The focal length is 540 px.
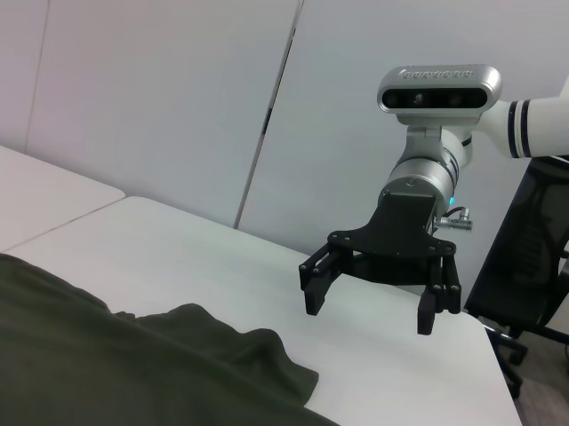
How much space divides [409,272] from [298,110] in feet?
1.419

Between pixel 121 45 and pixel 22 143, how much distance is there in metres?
0.234

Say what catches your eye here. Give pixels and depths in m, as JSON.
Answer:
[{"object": "shirt", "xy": [134, 364], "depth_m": 0.454}, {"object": "dark office chair", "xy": [533, 265], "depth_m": 1.389}]

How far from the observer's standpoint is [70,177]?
2.742 feet

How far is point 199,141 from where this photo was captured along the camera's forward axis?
81.3cm

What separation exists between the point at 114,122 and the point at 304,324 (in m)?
0.446

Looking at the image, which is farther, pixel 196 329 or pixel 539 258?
pixel 539 258

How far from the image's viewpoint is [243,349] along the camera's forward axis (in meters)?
0.511

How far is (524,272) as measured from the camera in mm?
1397

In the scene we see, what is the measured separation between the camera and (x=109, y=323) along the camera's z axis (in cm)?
48.7

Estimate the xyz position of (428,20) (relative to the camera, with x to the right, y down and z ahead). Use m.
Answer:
(0.197, -0.256, 0.715)

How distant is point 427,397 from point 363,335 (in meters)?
0.105

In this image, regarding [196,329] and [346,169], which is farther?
[346,169]

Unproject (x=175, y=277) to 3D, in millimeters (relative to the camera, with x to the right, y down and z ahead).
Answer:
(-119, 71, 626)

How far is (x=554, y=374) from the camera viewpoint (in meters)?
1.885

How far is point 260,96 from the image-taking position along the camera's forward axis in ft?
2.554

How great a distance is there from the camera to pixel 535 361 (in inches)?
76.37
